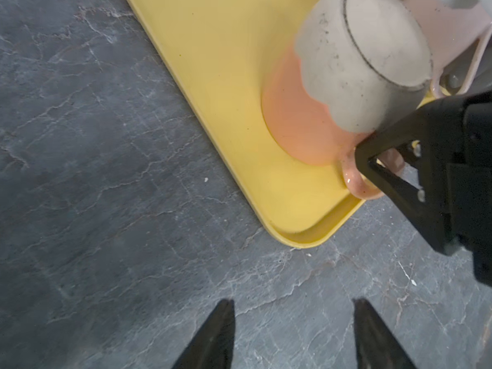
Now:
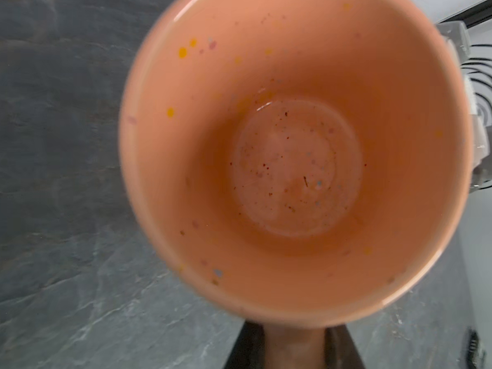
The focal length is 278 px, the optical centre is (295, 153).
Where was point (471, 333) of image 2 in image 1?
out of view
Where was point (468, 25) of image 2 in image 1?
out of view
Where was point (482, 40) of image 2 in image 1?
out of view
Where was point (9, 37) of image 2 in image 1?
out of view
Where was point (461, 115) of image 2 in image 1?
moved
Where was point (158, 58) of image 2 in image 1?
moved
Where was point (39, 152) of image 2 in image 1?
out of view
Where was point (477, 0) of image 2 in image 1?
out of view
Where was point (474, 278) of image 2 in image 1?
out of view
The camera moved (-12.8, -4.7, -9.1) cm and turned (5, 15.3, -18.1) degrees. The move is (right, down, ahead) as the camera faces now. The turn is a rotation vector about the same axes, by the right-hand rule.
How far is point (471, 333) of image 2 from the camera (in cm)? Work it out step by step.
In image 1: out of view, so can't triangulate
Depth by eye ≈ 51.8 cm
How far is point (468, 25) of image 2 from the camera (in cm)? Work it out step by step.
In image 1: out of view, so can't triangulate
Depth by eye ≈ 64.2 cm
